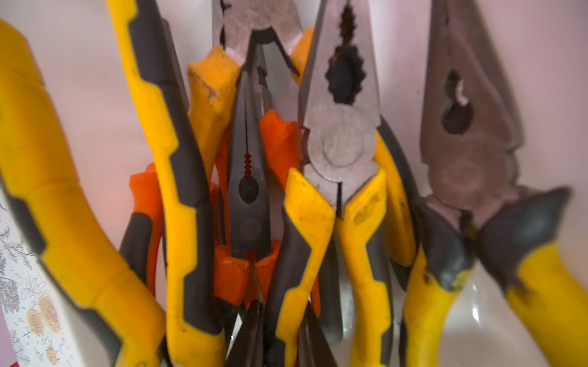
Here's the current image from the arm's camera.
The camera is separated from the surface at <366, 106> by 2.4 inches.
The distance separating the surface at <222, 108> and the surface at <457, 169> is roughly 3.1 inches.
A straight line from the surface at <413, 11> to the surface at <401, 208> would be 2.7 inches long.
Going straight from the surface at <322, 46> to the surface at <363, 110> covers 0.9 inches.
